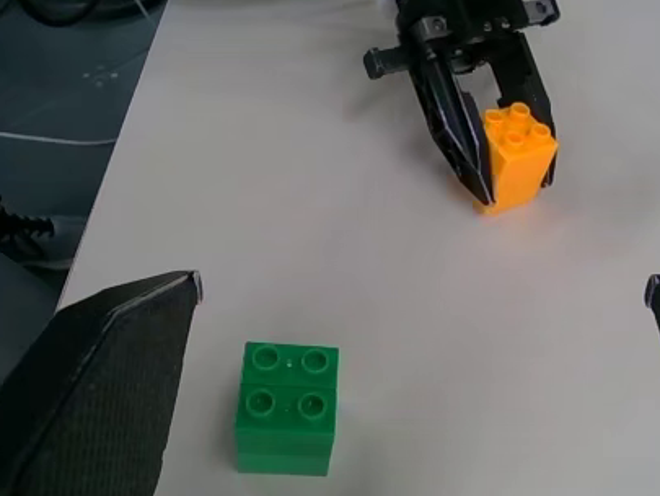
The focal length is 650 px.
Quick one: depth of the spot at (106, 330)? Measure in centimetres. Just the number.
7.3

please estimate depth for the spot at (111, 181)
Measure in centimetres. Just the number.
30.4

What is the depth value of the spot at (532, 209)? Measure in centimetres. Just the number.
30.4

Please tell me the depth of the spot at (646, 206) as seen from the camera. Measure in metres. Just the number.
0.314

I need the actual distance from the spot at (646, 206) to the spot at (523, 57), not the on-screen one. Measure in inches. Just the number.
3.9

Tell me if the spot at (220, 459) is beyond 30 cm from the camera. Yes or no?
No.

